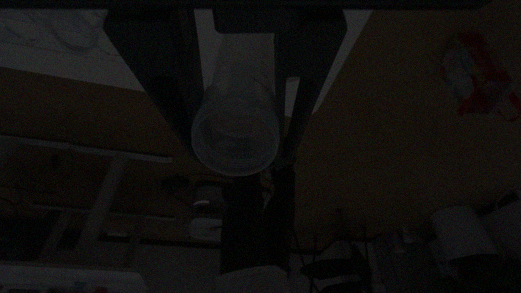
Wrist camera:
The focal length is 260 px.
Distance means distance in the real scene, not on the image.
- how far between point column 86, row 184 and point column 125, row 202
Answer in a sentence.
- They're about 34 cm apart.
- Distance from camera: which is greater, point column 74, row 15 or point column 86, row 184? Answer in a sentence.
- Point column 86, row 184 is further away.
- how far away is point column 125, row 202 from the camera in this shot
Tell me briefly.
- 218 cm.
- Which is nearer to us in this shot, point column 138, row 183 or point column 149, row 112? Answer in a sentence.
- That's point column 149, row 112.
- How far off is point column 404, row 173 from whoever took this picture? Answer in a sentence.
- Its depth is about 184 cm.
